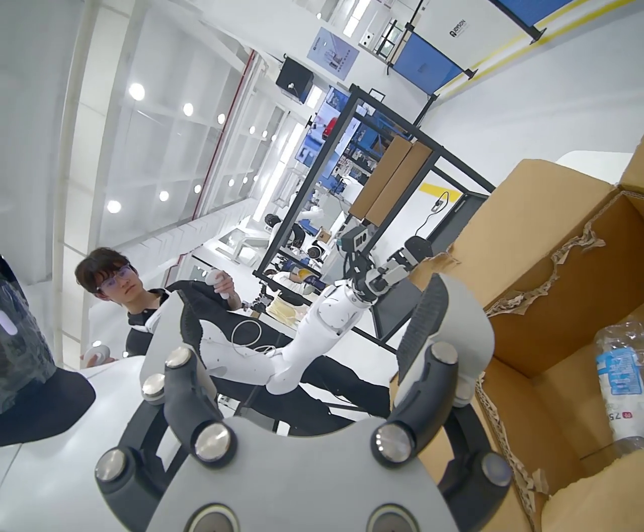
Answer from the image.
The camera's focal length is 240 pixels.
Which one's nearer, point <521, 201> or point <268, 375>?
=> Point <521, 201>
How far is point <522, 235> from where the picture was taken?
=> 28.1 centimeters
For point <495, 317> and point <78, 153>, whose distance to the camera is larger?
=> Point <78, 153>
Work out how far point <522, 235> is from point <268, 375>.
=> 61.8 centimeters
Checking: how far is point <75, 446> from my camera right now?
=> 26.8 centimeters
